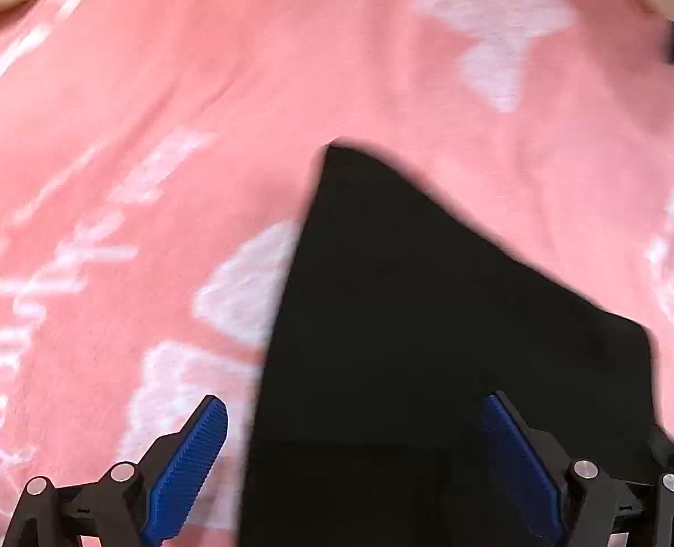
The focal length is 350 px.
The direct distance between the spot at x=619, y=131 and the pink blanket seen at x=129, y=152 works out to 72 centimeters.
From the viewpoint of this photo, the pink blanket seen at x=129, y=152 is 20 centimeters away.
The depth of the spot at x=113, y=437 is 12 centimeters.
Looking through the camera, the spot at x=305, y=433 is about 14 centimeters away.
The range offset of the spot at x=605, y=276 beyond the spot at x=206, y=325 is 20 centimeters.
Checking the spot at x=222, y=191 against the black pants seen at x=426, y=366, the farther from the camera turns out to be the spot at x=222, y=191.
